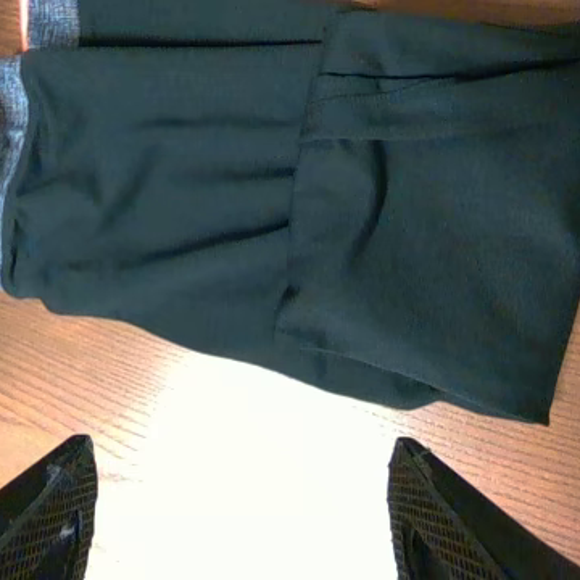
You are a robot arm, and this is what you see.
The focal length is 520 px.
[INFO] distance from fingertips to the black fabric seen at (168, 200): 24.1 cm
